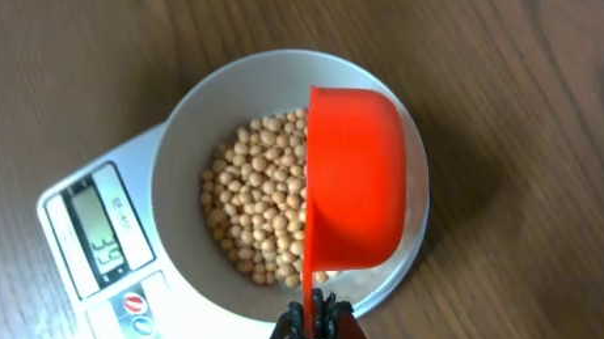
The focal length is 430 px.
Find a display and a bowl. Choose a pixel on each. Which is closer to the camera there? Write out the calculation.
Display: at (105, 250), depth: about 25.0 cm
Bowl: at (260, 87), depth: about 20.4 cm
Compare the depths: 20.4 < 25.0
Answer: bowl
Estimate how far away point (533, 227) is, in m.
0.25
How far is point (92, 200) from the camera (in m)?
0.26
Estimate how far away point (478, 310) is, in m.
0.24
